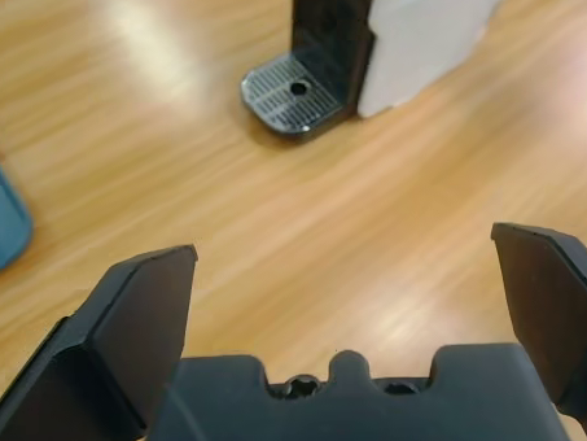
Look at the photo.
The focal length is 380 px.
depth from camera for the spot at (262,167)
Approximately 380 mm

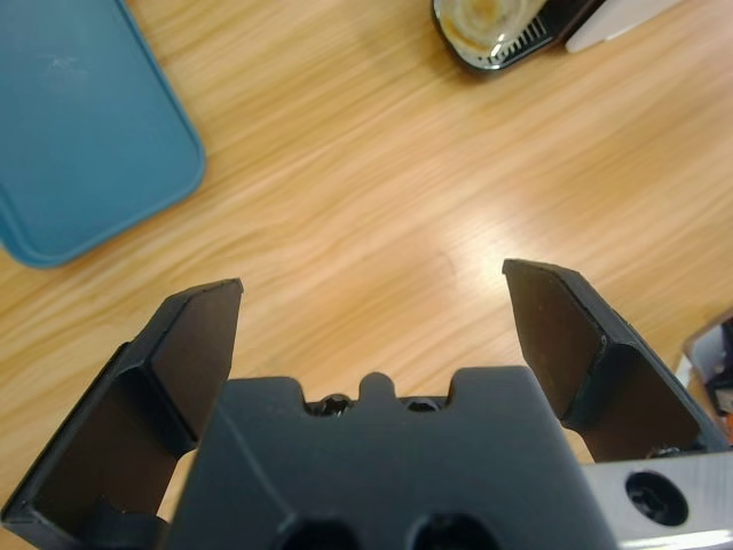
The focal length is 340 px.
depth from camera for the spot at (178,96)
Approximately 264 mm

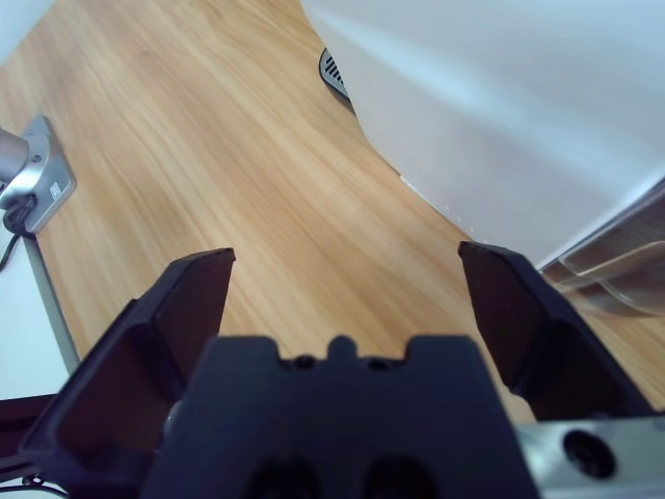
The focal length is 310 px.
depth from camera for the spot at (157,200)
Approximately 350 mm

